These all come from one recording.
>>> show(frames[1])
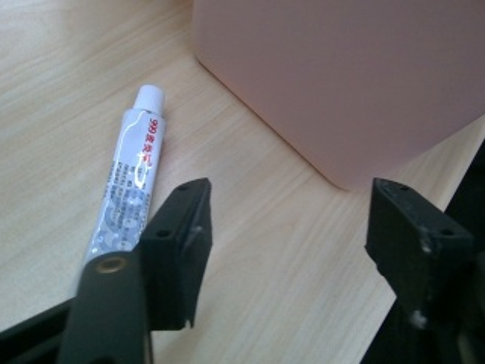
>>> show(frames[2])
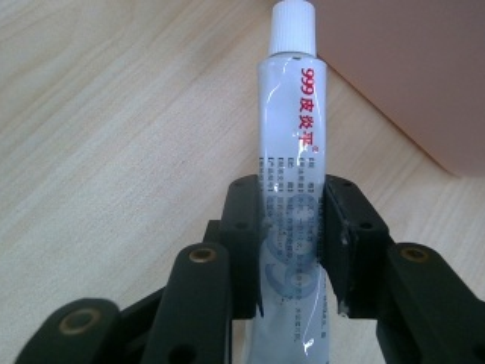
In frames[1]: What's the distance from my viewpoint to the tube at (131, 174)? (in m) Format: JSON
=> {"result_m": 0.152}
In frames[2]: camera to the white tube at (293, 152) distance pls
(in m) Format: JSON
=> {"result_m": 0.095}
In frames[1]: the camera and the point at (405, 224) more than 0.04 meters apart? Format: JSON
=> {"result": true}
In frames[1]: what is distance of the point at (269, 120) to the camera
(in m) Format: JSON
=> {"result_m": 0.195}
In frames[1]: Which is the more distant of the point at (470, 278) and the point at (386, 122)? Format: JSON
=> {"result": "point at (386, 122)"}
